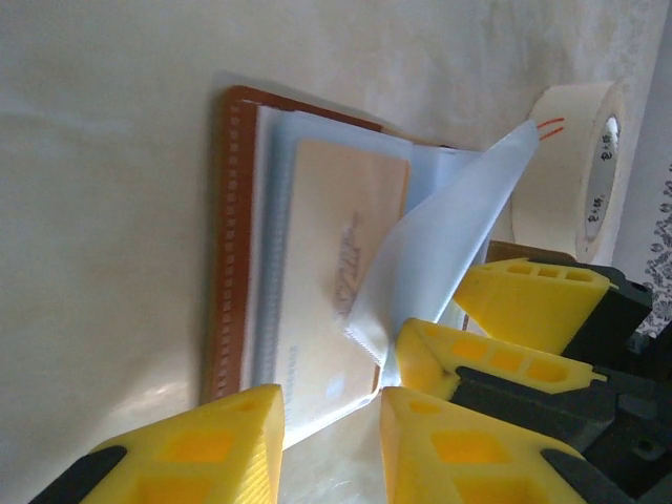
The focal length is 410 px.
[INFO] camera depth of the spot at (47, 467): 3.3 inches.
[INFO] depth at the spot at (464, 44): 6.9 inches.
[INFO] camera depth of the spot at (419, 211): 5.9 inches.
[INFO] proximity winner the spot at (303, 310) vs the spot at (560, 124): The spot at (303, 310).
[INFO] viewer distance to the spot at (39, 260): 3.0 inches.
[INFO] estimated depth of the spot at (445, 49): 6.5 inches.
[INFO] the spot at (464, 44) ↔ the spot at (560, 124) distance: 3.6 inches.
